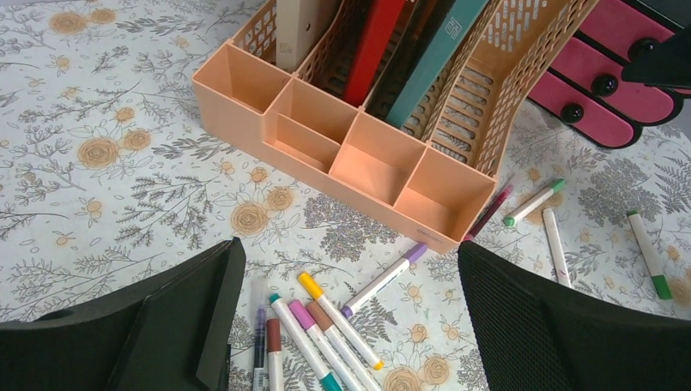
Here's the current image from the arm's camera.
Where along the depth axis is the purple-capped marker near (x=384, y=279), counting from the camera?
Answer:
around 39.7 cm
Where along the depth axis is point (x=626, y=97), counting from the camera?
Answer:
around 48.1 cm
Where along the depth axis is point (x=608, y=96), counting from the camera?
Answer:
around 49.3 cm
Where along the depth axis is point (x=104, y=60), counting from the camera?
Answer:
around 46.3 cm
Where along the depth axis is point (x=393, y=312), counting from the camera?
Answer:
around 39.3 cm
Where along the depth axis is point (x=461, y=298), counting from the camera?
Answer:
around 41.4 cm
